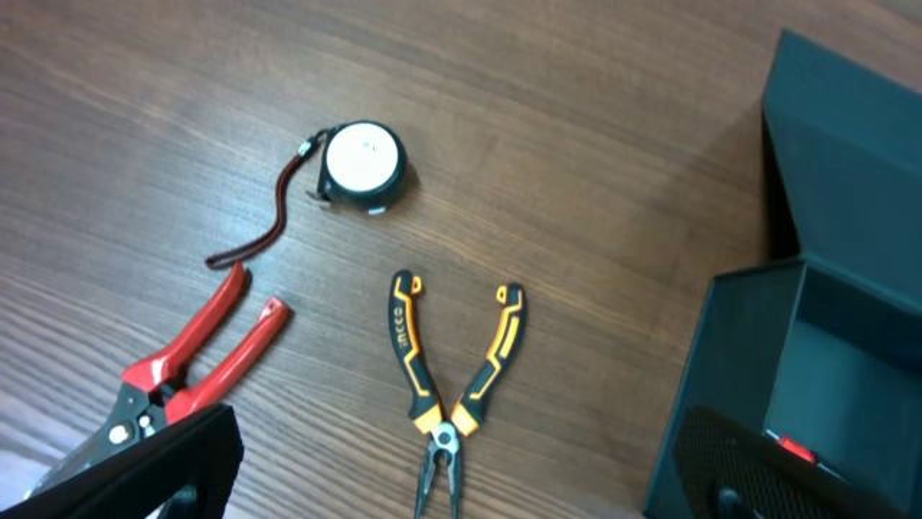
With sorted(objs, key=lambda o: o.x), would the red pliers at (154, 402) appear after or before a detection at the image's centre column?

before

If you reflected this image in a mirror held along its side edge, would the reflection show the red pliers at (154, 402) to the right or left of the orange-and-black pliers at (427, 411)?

right

